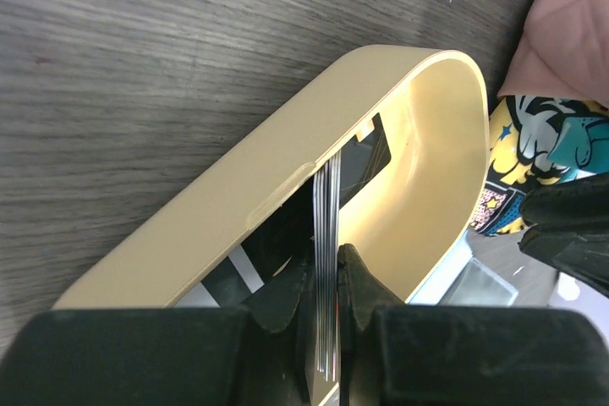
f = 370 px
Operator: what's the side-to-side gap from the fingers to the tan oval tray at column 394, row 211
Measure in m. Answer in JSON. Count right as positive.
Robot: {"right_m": 0.037}
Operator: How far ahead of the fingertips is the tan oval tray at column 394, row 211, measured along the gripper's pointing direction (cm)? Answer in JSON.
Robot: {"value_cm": 4.3}
